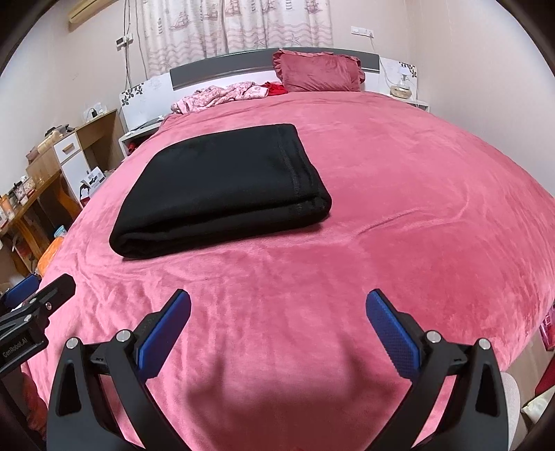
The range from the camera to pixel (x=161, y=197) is 23.2 cm.
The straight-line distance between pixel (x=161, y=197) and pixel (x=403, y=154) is 48.0 cm.
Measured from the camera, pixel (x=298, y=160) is 25.3 cm away.
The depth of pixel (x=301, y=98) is 102.9 cm.
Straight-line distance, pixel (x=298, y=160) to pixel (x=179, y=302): 21.5 cm.
